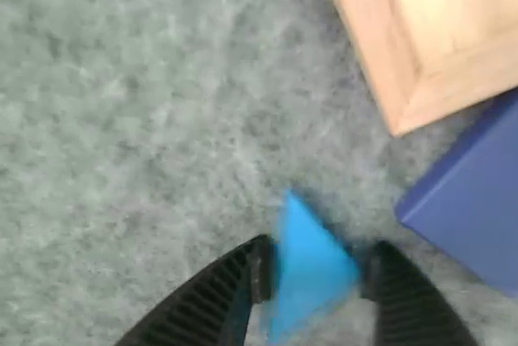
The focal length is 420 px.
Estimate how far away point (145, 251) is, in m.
0.119
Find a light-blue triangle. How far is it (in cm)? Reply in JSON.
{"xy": [316, 276], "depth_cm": 11.8}
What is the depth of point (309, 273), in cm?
11.8
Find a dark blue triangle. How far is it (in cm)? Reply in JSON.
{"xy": [469, 206], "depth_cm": 10.9}
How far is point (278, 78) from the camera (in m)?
0.099
